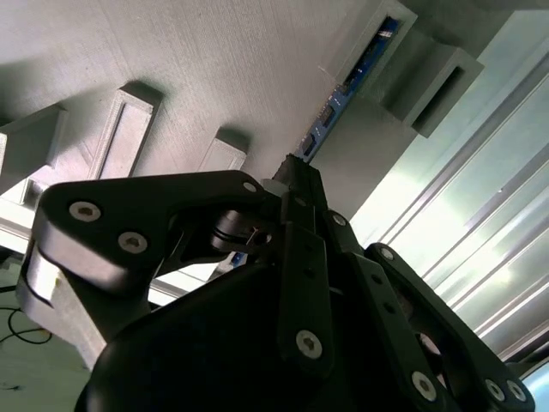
what depth is the grey moulded tray near (215, 69) at
[1] 2.9 inches
[2] 6.1 inches
2

Which object has the greater depth, the surface at (400, 212) or the surface at (90, 15)?
[1] the surface at (400, 212)
[2] the surface at (90, 15)
1

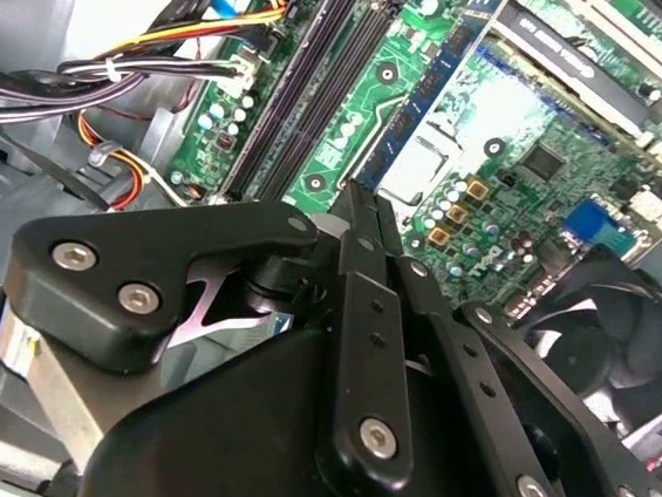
what depth is the black fan near (608, 319) at
[1] 18.5 inches
[2] 8.6 inches
2

Which object has the greater depth, the surface at (562, 456) or the surface at (298, 144)?
[1] the surface at (562, 456)
[2] the surface at (298, 144)
2

